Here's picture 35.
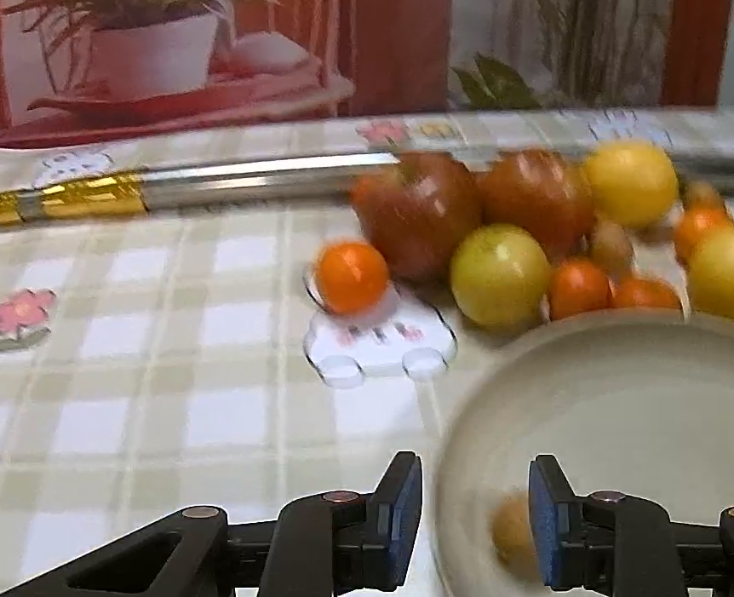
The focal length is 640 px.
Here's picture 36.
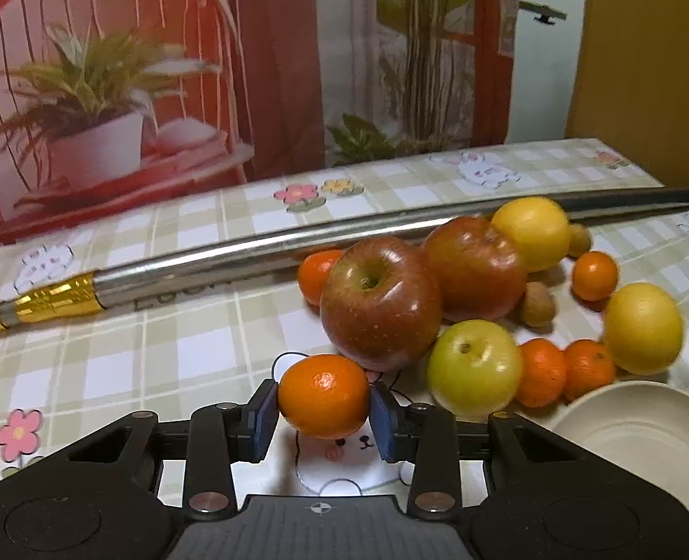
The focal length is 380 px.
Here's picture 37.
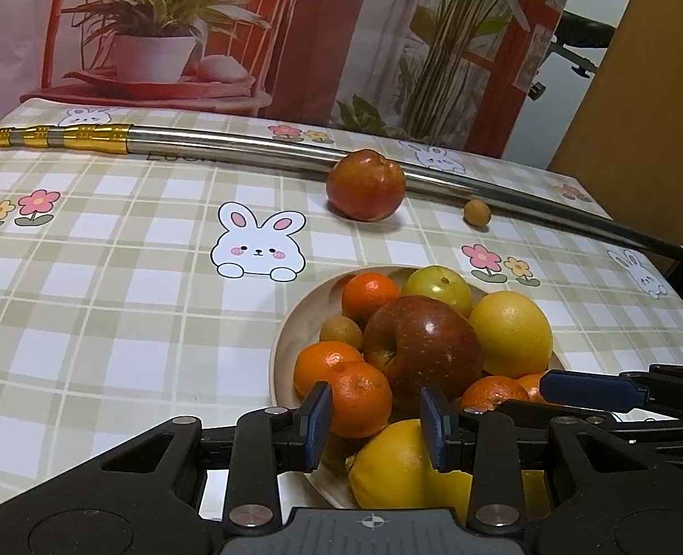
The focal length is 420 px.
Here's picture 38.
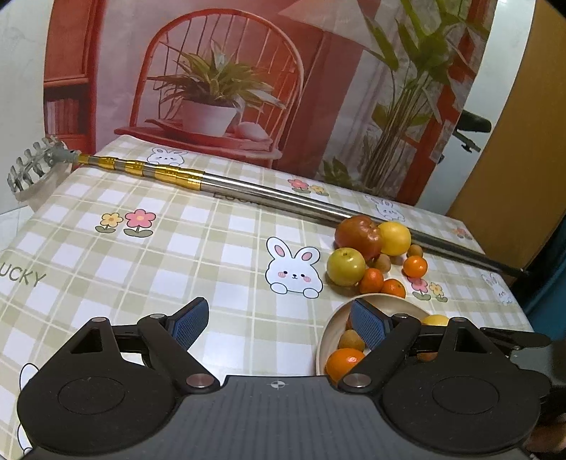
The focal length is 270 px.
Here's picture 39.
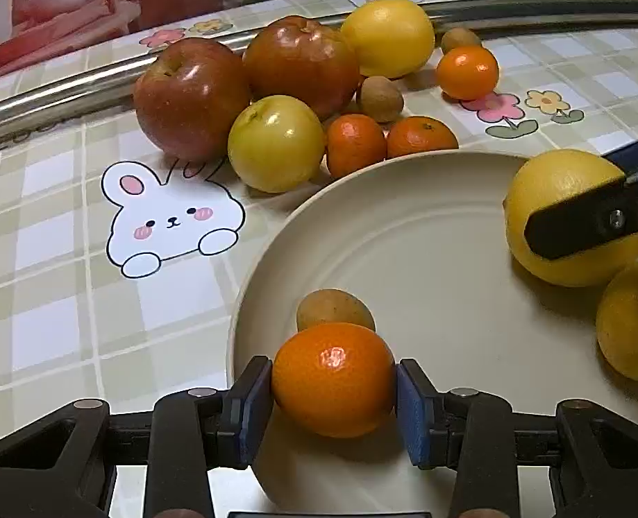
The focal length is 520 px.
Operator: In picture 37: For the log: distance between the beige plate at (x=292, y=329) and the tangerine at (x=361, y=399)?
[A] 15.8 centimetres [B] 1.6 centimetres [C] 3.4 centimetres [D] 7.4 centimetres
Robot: D
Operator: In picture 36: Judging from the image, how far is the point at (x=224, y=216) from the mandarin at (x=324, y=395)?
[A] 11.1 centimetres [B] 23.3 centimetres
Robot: B
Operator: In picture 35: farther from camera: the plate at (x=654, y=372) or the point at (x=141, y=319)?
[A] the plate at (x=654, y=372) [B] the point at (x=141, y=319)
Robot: B
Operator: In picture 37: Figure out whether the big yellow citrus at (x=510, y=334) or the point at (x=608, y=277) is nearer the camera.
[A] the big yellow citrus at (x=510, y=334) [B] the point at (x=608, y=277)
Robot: A
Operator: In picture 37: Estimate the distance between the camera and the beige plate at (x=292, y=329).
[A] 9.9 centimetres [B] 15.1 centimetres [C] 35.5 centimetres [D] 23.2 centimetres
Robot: D
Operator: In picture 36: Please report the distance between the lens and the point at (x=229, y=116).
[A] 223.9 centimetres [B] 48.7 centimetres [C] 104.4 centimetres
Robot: B
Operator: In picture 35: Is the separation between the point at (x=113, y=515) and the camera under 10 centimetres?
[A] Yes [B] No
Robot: B
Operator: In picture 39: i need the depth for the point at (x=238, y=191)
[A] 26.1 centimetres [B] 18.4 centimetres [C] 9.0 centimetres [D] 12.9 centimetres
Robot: A
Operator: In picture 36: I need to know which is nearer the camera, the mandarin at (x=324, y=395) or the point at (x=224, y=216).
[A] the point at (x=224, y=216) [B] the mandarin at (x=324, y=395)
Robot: B
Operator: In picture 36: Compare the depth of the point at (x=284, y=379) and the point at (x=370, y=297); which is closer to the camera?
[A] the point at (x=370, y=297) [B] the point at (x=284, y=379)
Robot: B
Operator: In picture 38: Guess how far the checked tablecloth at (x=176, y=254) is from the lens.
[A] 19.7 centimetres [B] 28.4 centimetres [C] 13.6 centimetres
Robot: B
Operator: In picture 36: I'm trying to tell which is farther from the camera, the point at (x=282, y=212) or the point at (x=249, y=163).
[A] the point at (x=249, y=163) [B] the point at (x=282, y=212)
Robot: A
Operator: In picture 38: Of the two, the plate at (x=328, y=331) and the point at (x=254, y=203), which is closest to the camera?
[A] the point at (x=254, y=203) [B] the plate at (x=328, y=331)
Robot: B
